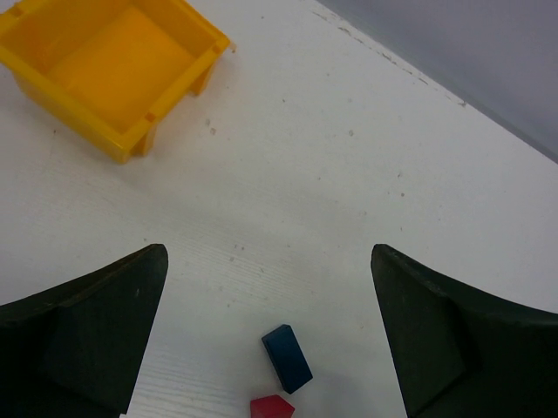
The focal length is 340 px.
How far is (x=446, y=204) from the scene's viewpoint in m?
0.492

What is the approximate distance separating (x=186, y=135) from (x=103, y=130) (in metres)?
0.108

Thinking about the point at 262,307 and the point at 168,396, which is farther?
the point at 262,307

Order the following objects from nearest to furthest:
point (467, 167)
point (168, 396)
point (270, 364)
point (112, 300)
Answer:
1. point (112, 300)
2. point (168, 396)
3. point (270, 364)
4. point (467, 167)

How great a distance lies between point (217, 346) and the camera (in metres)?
0.326

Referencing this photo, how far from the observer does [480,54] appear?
51.7cm

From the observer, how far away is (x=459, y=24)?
1.582 ft

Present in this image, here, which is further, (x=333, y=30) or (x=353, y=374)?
(x=333, y=30)

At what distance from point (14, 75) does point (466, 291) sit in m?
0.322

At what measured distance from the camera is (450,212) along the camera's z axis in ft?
1.615

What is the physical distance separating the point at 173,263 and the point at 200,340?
0.256 ft

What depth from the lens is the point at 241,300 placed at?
34.4 centimetres

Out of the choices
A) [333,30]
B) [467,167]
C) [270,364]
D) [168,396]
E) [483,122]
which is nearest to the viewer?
[168,396]

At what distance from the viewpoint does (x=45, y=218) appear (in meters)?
0.285

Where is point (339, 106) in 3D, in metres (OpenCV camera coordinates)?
(0.072, -0.137, 0.443)

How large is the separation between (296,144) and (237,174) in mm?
85

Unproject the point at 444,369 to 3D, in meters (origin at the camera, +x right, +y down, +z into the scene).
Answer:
(0.040, 0.040, 0.084)

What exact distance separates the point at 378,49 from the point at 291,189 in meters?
0.269

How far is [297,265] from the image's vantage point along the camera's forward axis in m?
0.377

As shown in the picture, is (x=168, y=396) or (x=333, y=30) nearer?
(x=168, y=396)

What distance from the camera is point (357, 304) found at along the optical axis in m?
0.400

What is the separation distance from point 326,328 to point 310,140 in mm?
221

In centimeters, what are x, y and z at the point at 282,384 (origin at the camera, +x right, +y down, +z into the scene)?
(-0.3, 17.5, 34.2)
